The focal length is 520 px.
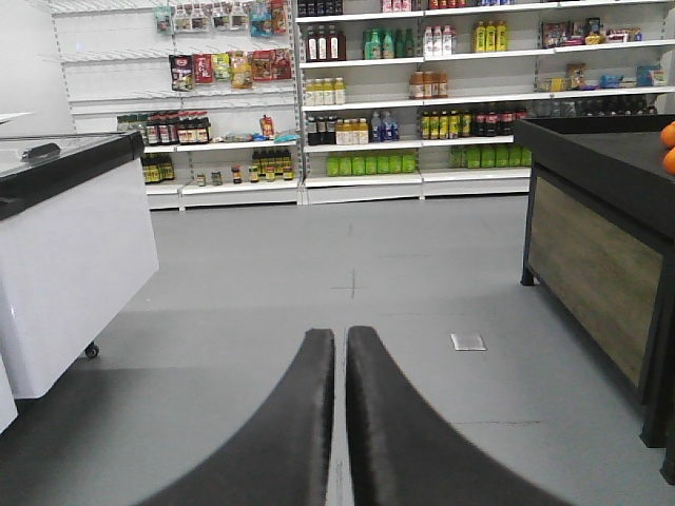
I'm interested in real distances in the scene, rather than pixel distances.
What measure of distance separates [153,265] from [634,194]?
140.7 centimetres

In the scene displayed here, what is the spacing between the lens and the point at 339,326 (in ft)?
6.761

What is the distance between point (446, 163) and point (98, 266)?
3210 mm

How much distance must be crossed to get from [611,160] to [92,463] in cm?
159.2

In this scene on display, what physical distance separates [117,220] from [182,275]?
1.165 meters

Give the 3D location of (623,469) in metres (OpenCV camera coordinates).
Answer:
(0.731, 0.595, 1.323)

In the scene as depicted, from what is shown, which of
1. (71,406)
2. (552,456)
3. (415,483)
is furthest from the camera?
(71,406)

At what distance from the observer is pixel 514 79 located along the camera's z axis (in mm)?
4004

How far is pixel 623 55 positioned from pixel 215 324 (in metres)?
3.646

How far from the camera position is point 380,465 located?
6.7 centimetres

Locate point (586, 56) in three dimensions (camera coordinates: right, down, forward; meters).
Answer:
(1.897, -1.341, 3.949)

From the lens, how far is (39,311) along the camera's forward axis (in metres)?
1.149

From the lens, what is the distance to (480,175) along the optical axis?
3893 millimetres

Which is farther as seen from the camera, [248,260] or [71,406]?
[248,260]

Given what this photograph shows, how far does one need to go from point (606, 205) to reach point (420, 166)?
104.09 inches

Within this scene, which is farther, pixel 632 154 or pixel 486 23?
pixel 486 23

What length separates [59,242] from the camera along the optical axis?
1227 millimetres

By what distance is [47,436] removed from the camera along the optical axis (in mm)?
1511

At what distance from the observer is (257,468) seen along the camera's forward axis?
0.062 m

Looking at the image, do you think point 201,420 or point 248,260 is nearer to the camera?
point 201,420

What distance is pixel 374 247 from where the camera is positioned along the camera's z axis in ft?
9.457

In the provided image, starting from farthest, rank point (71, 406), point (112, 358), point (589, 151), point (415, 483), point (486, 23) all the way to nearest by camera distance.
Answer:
1. point (486, 23)
2. point (112, 358)
3. point (71, 406)
4. point (589, 151)
5. point (415, 483)

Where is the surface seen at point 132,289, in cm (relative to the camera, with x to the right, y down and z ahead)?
(-60.7, 16.5, 158.1)
